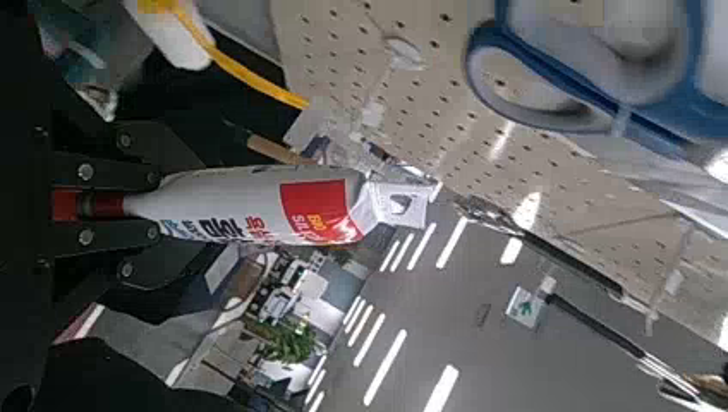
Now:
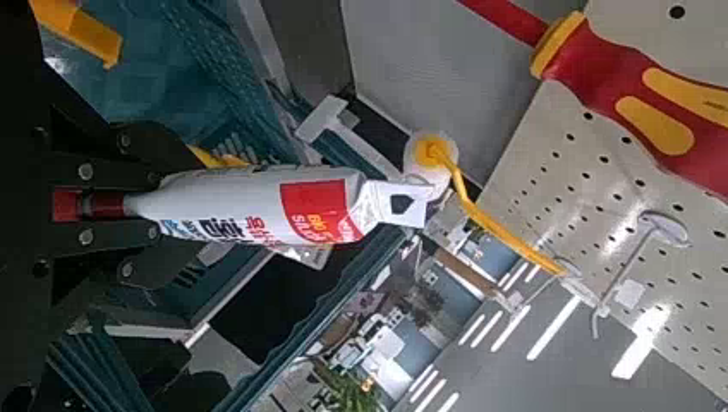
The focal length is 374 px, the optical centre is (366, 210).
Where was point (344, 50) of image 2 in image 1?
out of view
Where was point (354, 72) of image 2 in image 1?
out of view
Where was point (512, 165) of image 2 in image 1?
[293, 34]
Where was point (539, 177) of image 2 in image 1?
[315, 39]
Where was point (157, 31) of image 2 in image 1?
out of view
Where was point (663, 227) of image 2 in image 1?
[407, 57]
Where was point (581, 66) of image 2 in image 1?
out of view
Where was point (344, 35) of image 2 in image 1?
out of view
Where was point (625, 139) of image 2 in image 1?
out of view
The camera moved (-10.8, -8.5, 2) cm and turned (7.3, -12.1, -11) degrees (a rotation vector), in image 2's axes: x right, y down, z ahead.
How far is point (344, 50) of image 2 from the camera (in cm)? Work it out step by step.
Match in image 1: out of view, so can't triangulate
Depth ~ 51.3 cm
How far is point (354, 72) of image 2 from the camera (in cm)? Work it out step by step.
Match in image 1: out of view, so can't triangulate
Depth ~ 54.9 cm
